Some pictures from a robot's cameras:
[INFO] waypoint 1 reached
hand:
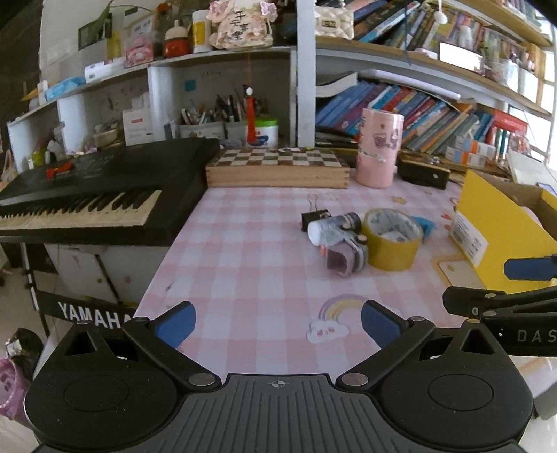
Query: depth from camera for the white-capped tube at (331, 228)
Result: 12.4 inches
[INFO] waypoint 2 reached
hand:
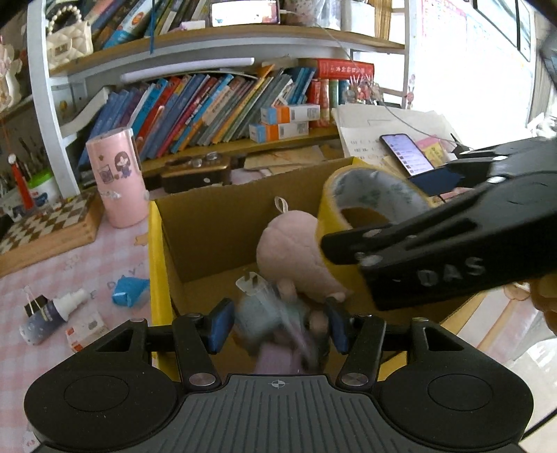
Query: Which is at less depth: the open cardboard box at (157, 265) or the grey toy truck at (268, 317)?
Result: the grey toy truck
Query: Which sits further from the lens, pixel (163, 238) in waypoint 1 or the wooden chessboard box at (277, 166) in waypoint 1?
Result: the wooden chessboard box at (277, 166) in waypoint 1
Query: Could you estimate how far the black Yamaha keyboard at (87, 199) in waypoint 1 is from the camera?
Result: 18.0 inches
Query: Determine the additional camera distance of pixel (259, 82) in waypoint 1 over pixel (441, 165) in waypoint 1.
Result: 8.8 inches
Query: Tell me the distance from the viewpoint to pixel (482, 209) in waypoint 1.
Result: 11.0 inches
